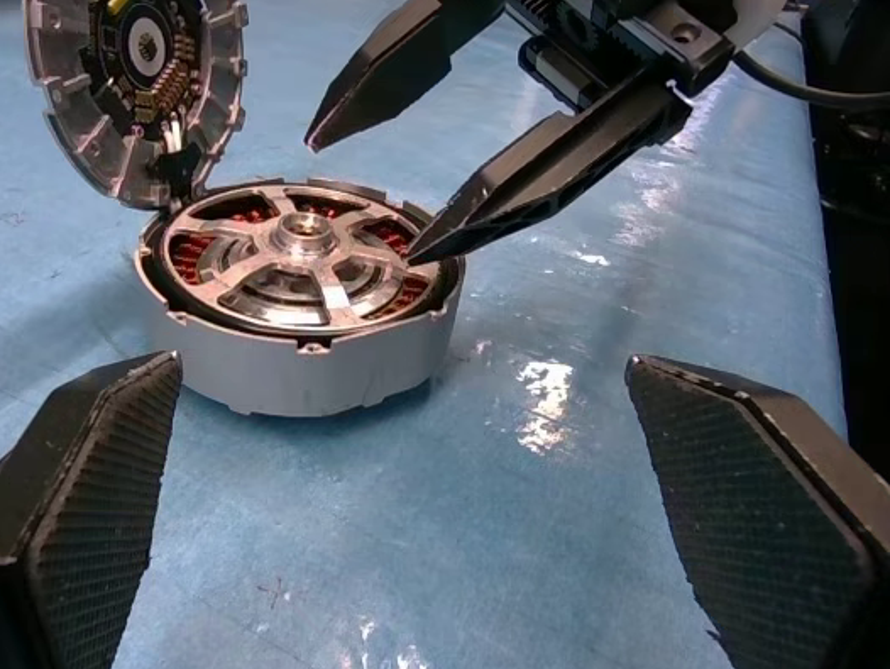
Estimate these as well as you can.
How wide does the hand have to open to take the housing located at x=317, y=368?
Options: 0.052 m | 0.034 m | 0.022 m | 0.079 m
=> 0.079 m
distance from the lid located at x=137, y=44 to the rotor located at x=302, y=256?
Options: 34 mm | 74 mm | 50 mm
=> 74 mm
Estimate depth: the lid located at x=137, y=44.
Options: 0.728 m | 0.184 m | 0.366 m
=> 0.184 m
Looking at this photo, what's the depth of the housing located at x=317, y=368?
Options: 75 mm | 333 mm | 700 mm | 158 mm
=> 158 mm
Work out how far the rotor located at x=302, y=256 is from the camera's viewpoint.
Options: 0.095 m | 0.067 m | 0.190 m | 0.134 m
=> 0.190 m
